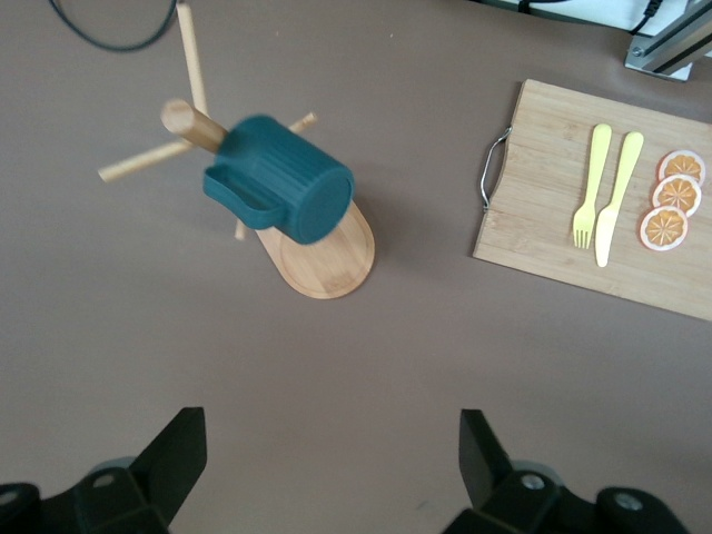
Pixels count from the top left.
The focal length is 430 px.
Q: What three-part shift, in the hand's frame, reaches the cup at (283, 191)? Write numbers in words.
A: left by fifty millimetres, up by one hundred nine millimetres and forward by one hundred eighty-four millimetres
